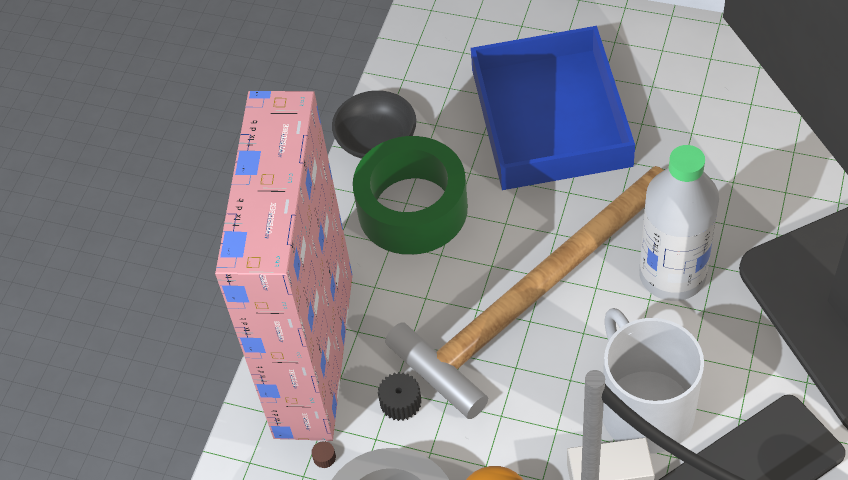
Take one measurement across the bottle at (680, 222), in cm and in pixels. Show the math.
Actual size ≈ 6.1 cm
Edge pixels: (644, 219), (714, 226)
Size in the image = sqrt((714 - 644)^2 + (226 - 219)^2) = 70 px
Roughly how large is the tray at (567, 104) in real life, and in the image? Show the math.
Actual size ≈ 14.1 cm
Edge pixels: (484, 119), (618, 95)
Size in the image = sqrt((618 - 484)^2 + (119 - 95)^2) = 136 px
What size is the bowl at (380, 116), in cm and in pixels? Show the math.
Actual size ≈ 8.4 cm
Edge pixels: (335, 137), (409, 103)
Size in the image = sqrt((409 - 335)^2 + (137 - 103)^2) = 81 px
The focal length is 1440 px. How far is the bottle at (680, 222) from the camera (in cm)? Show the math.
Distance = focal length * actual size / size in the image = 1440 * 6.1 / 70 = 125.5 cm
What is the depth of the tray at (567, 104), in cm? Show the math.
Distance = focal length * actual size / size in the image = 1440 * 14.1 / 136 = 149.3 cm
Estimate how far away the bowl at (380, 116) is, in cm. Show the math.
Distance = focal length * actual size / size in the image = 1440 * 8.4 / 81 = 149.3 cm
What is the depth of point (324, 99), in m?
2.55
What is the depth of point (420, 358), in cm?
131.5
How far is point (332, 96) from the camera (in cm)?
255.5
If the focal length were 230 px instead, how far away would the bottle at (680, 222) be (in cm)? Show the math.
Distance = focal length * actual size / size in the image = 230 * 6.1 / 70 = 20.0 cm
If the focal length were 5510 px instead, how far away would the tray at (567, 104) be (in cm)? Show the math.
Distance = focal length * actual size / size in the image = 5510 * 14.1 / 136 = 571.3 cm
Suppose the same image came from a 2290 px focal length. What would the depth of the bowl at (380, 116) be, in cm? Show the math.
Distance = focal length * actual size / size in the image = 2290 * 8.4 / 81 = 237.5 cm
